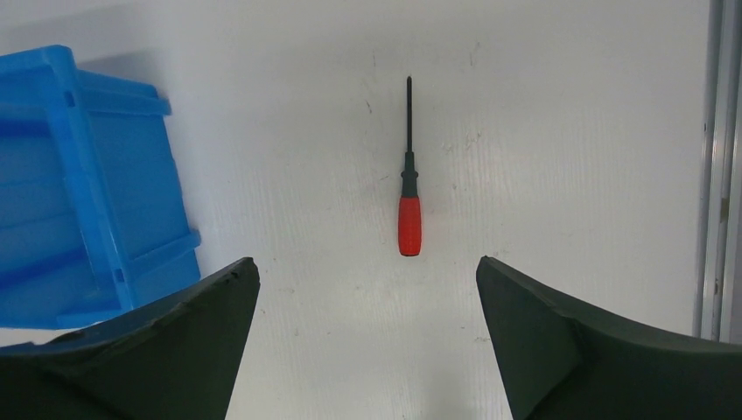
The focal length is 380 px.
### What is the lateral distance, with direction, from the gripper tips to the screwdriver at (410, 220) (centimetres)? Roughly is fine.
Right 4 cm

